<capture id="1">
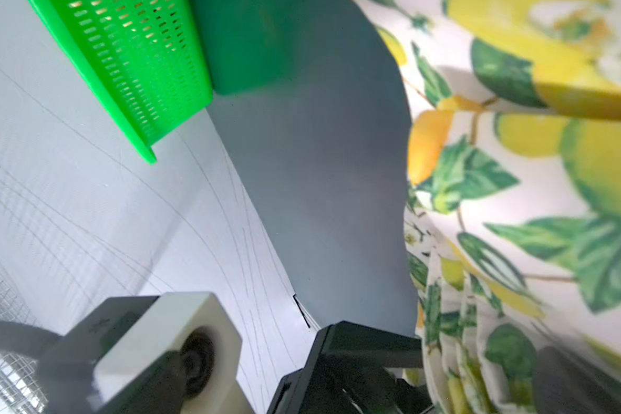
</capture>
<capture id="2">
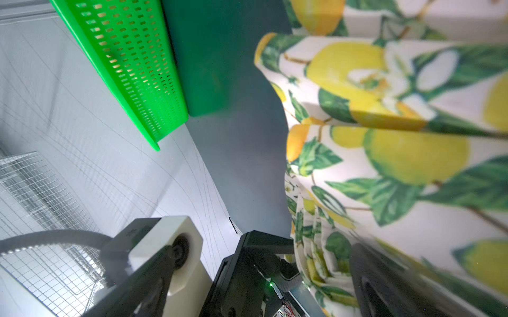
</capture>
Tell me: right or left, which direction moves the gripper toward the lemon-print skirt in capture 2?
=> Right.
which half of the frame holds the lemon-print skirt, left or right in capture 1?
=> Right.
